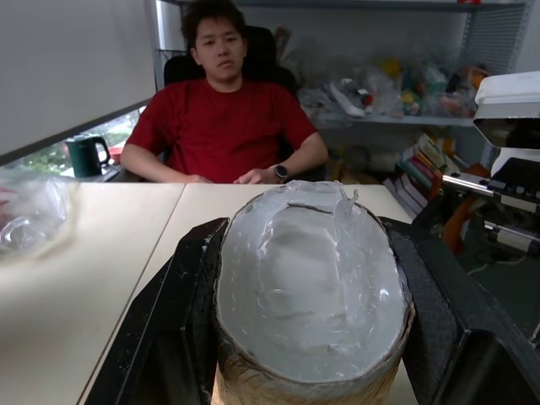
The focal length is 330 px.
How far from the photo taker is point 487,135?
0.571 ft

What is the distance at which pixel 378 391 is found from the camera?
65 mm

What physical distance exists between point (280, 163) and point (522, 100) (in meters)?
1.003

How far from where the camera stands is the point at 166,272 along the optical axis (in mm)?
67

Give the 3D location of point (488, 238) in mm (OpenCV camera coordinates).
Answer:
(120, 19, 182)

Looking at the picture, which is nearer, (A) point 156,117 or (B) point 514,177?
(B) point 514,177

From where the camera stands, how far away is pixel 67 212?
54.4 centimetres

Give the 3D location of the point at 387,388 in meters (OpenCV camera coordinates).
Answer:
(0.025, 0.039, 0.069)

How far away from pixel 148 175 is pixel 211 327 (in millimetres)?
1038

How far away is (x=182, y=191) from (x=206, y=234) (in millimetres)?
569

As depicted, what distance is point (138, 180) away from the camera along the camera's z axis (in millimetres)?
1054

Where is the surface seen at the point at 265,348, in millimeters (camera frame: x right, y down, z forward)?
(-1, 27, 62)

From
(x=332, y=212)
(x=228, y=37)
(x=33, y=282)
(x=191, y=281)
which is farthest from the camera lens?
(x=228, y=37)

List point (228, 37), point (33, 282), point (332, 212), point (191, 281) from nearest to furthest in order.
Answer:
point (191, 281), point (332, 212), point (33, 282), point (228, 37)

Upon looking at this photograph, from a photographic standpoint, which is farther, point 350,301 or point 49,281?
point 49,281

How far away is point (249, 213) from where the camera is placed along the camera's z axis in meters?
0.086

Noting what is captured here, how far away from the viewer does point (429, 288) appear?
6.2 cm

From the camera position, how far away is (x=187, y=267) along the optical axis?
6.7cm

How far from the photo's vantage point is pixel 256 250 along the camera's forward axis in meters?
0.079

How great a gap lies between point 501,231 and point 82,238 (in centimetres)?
50.0

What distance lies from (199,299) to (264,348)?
0.015 m

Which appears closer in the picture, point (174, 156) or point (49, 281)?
point (49, 281)
